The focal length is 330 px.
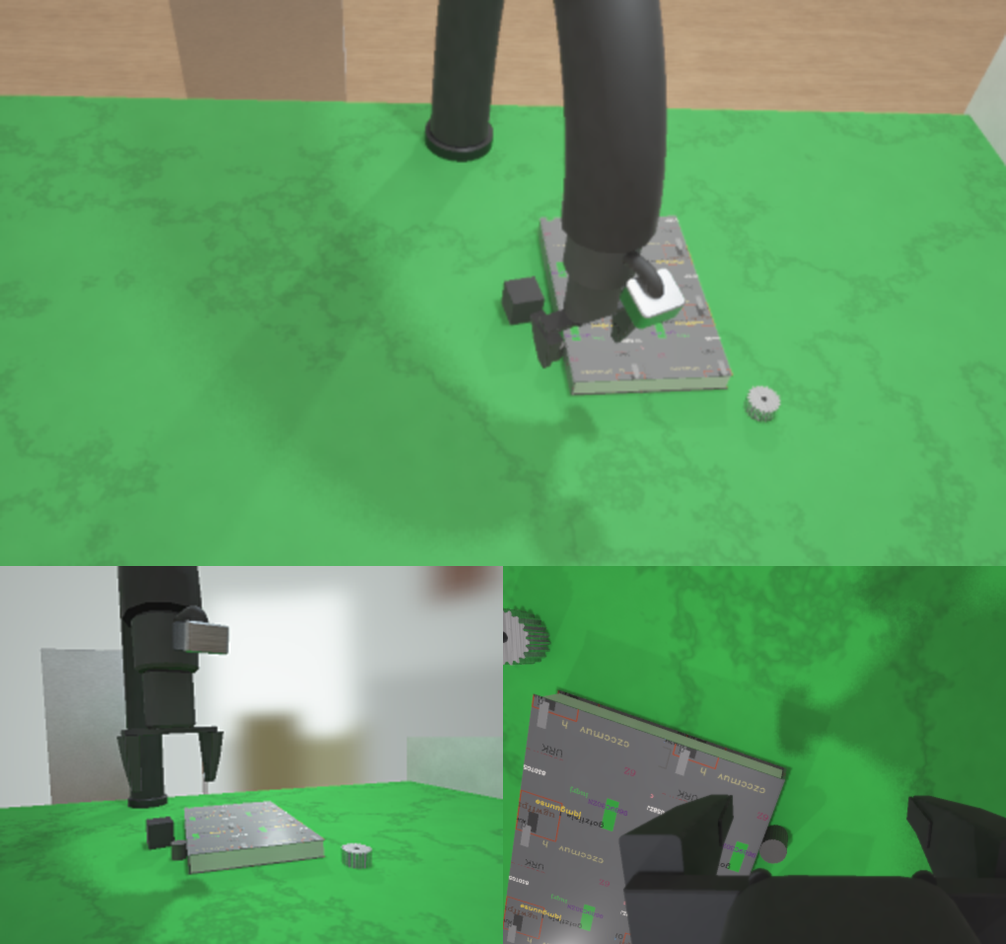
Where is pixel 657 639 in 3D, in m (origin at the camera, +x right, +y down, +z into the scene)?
(-0.063, -0.076, 0.222)

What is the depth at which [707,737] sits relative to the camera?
0.779 ft

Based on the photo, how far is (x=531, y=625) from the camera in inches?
8.62

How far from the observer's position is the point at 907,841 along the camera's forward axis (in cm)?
24.0

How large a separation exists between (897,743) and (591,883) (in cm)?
24.5

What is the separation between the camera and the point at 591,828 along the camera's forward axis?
0.809 ft

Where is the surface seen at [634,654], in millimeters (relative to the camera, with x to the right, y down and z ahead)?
(-78, -67, 227)

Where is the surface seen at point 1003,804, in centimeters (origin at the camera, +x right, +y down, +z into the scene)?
(18.0, 3.6, 22.1)

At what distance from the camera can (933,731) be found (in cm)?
21.3

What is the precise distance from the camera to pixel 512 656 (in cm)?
22.0

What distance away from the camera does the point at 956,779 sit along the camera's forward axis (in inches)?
8.67

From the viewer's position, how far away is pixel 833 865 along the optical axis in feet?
0.837

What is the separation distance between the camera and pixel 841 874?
0.256 metres

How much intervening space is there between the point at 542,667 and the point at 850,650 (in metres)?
0.209
